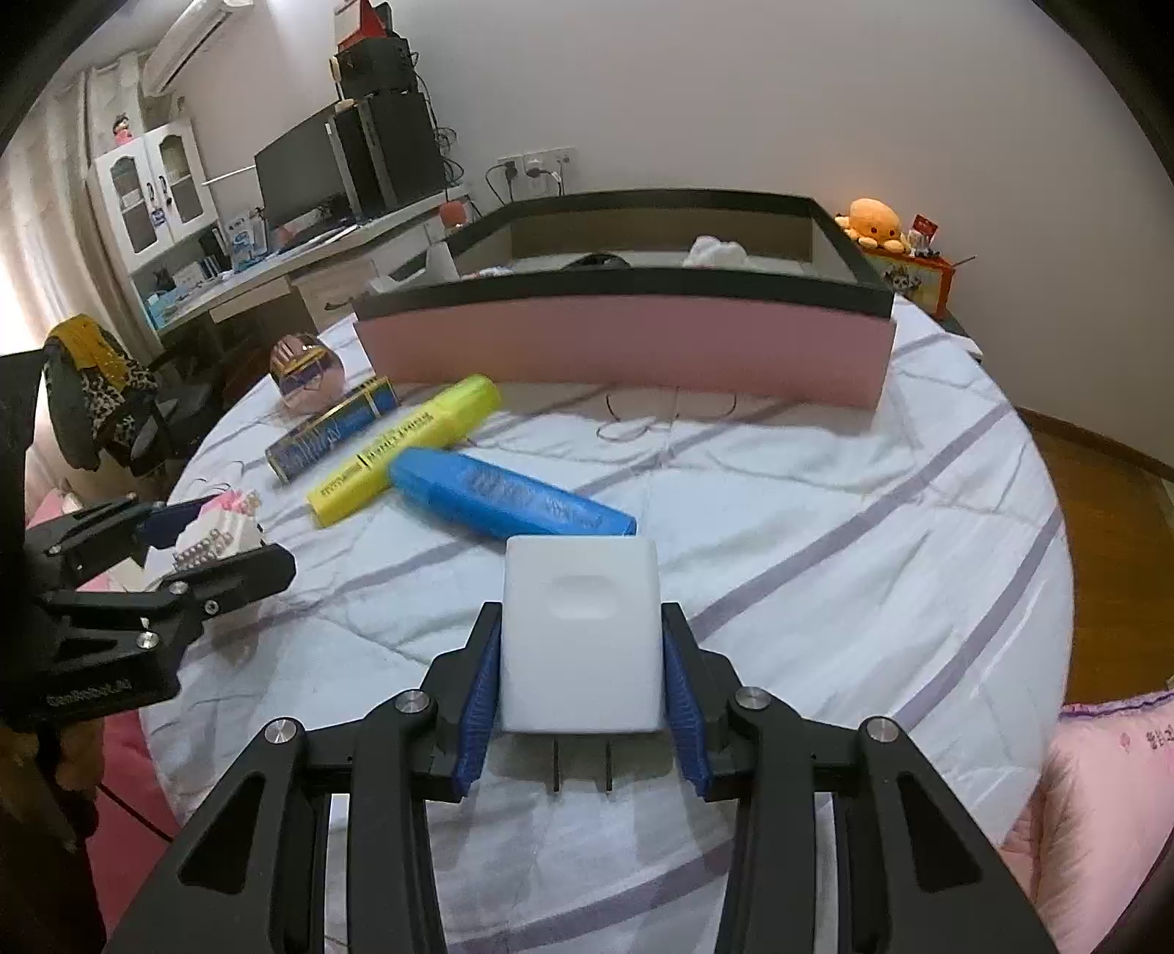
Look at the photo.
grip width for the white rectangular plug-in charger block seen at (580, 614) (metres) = 0.037
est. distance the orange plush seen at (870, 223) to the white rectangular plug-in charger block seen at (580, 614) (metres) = 1.172
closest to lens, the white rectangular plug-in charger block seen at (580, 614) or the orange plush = white rectangular plug-in charger block
